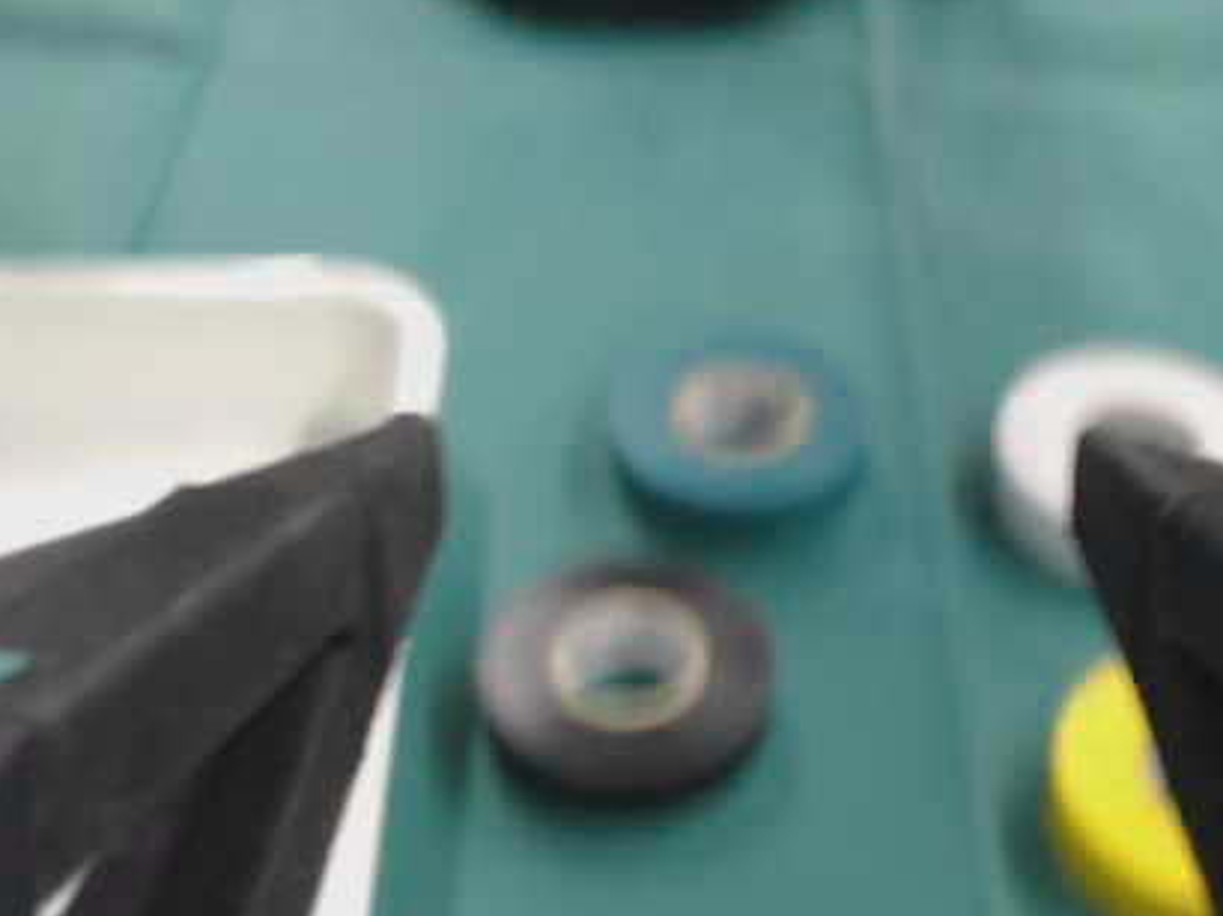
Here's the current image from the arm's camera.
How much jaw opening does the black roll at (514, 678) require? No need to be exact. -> 7 cm
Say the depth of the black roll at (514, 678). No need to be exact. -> 45 cm
